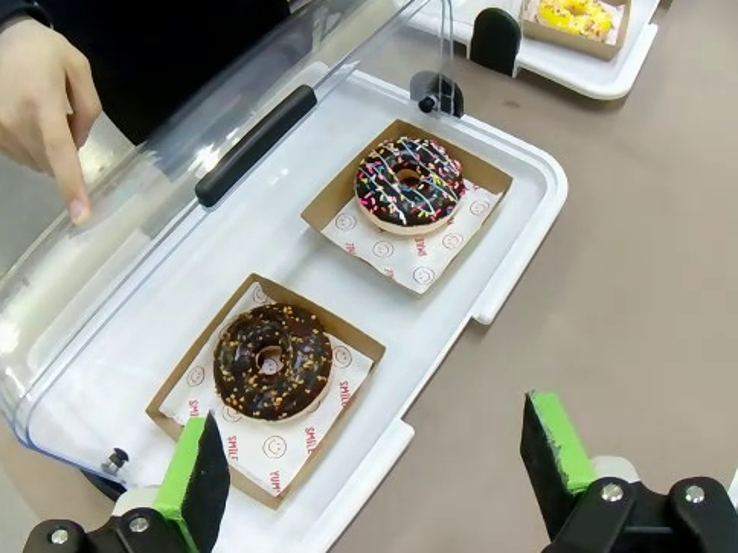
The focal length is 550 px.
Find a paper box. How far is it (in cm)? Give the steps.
Location: (284, 450)
Opposite edges: (199, 335), (334, 433)
Apparent span = √((334 - 199)² + (433 - 335)²) = 167 px
Physical span ≈ 13.0 cm
Distance = focal length × physical span / apparent span = 550 × 13.0 / 167 = 42.8 cm
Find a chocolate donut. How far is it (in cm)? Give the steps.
Location: (284, 332)
Opposite edges: (272, 305), (272, 419)
Apparent span = 419 - 305 = 114 px
Physical span ≈ 8.7 cm
Distance = focal length × physical span / apparent span = 550 × 8.7 / 114 = 42.0 cm
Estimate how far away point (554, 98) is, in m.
0.563
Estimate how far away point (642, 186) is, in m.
0.498
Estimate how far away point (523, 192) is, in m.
0.482
